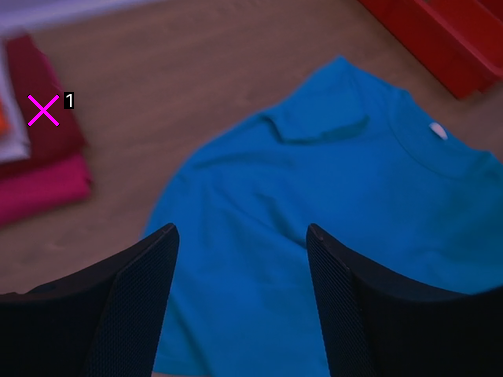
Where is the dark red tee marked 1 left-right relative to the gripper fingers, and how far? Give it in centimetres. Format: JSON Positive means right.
{"right_cm": -22.3}
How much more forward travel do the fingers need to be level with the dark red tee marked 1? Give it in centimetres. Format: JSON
{"value_cm": 20.1}
